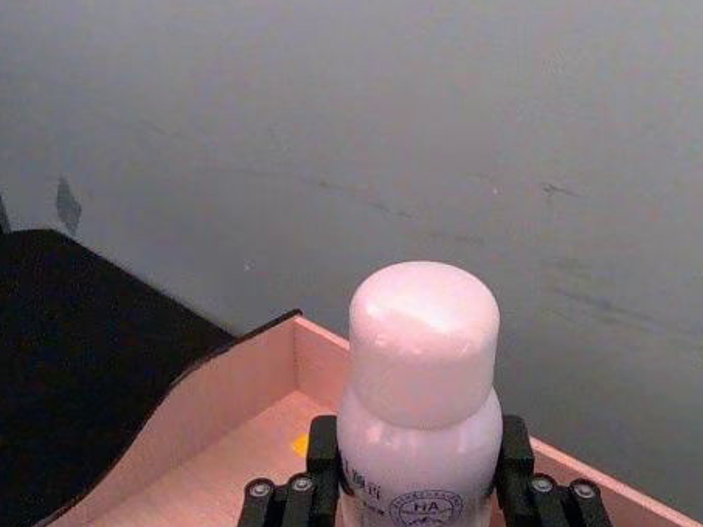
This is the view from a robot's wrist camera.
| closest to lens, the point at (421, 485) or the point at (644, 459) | the point at (421, 485) |
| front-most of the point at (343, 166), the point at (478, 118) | the point at (478, 118) |
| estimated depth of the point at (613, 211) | 30.8 centimeters |
